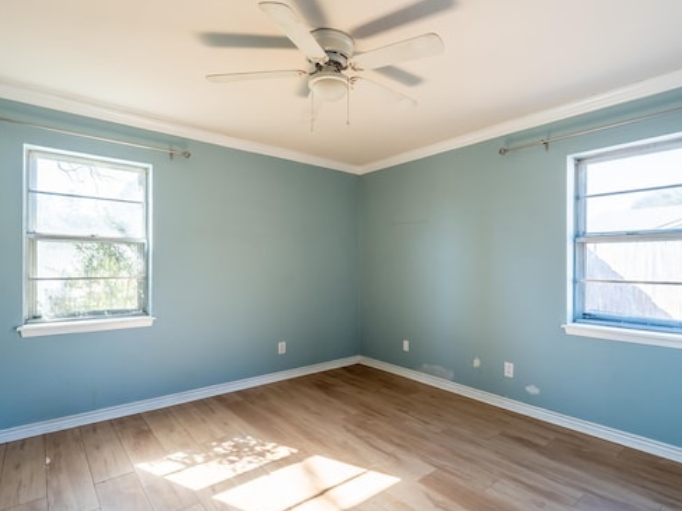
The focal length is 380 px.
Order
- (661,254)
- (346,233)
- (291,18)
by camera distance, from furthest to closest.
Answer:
(346,233), (661,254), (291,18)

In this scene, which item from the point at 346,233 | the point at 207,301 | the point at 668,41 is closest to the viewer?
the point at 668,41

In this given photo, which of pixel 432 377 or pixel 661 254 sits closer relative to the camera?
pixel 661 254

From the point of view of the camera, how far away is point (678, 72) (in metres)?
2.25

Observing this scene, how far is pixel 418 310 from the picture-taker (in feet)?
13.3

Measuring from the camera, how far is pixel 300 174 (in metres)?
4.37

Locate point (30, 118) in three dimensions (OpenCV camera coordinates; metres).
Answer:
(-2.23, -0.99, 3.01)

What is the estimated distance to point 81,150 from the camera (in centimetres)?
319

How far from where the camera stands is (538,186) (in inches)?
119

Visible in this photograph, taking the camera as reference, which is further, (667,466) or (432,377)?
(432,377)

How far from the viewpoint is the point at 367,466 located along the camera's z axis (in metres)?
2.36

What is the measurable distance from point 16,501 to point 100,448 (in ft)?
1.92

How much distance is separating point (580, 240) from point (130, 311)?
380 cm

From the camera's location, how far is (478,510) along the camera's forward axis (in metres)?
1.87

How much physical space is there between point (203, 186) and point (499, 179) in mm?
2741

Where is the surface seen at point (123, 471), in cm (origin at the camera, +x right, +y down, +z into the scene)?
(-132, 133, 243)

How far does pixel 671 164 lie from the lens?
2390mm

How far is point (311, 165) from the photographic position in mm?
4452

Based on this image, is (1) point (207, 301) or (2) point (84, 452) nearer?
(2) point (84, 452)

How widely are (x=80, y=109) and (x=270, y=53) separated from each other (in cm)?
180

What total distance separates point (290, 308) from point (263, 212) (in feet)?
3.58

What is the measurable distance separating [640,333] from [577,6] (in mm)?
2066

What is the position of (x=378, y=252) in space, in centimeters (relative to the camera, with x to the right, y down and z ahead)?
(48, -3, 456)
